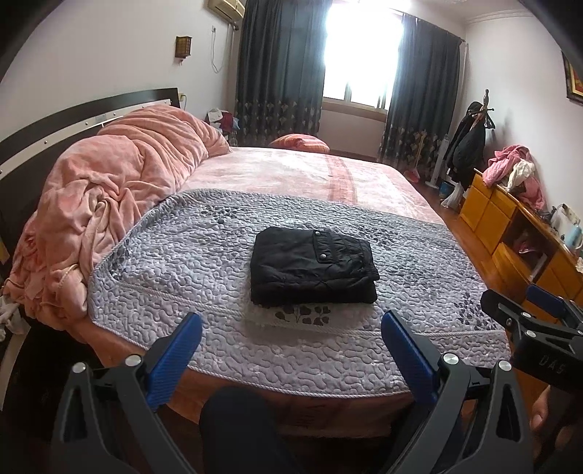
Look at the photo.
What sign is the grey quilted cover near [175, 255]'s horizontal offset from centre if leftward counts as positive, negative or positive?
positive
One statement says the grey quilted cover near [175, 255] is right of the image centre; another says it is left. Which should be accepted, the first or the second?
the second
